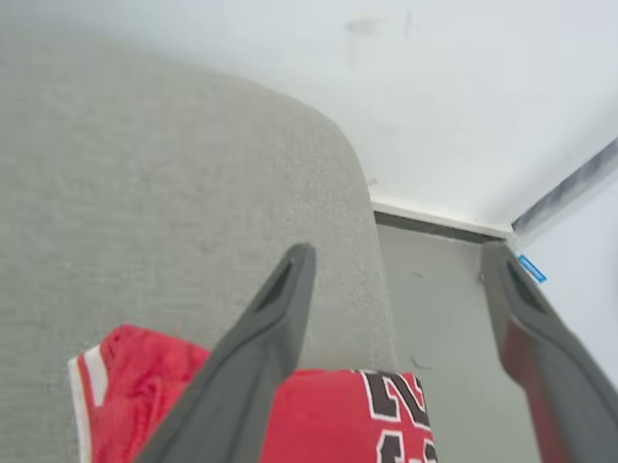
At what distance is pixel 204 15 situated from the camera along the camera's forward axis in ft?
1.683

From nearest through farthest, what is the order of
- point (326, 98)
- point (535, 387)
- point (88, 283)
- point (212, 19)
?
1. point (535, 387)
2. point (88, 283)
3. point (212, 19)
4. point (326, 98)

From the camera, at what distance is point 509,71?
0.556 metres

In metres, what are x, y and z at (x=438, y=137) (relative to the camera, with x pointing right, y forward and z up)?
(0.208, 0.654, 0.153)

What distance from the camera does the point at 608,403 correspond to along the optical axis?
0.194ft

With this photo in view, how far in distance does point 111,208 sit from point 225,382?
22.8 cm

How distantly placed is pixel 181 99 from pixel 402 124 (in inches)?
14.58

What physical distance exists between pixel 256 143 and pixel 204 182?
6.9cm

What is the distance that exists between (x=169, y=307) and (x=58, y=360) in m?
0.054

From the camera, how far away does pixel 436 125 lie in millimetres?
635

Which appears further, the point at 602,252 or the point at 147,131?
the point at 602,252

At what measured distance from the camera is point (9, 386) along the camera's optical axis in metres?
0.206

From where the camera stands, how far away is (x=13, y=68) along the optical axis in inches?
12.33

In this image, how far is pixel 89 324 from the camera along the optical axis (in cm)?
23.2

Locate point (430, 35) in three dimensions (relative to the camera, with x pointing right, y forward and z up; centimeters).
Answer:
(15.5, 52.3, 25.5)

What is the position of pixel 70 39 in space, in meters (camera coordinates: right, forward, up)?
(-0.179, 0.352, 0.146)

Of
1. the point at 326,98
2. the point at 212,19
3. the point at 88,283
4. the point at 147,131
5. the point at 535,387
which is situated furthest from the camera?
the point at 326,98

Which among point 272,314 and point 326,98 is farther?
point 326,98

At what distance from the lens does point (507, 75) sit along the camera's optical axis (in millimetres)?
560

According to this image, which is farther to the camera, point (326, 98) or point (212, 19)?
point (326, 98)

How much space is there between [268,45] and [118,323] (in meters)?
0.416

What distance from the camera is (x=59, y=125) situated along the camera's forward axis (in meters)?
0.295

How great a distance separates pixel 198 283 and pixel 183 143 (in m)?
0.117
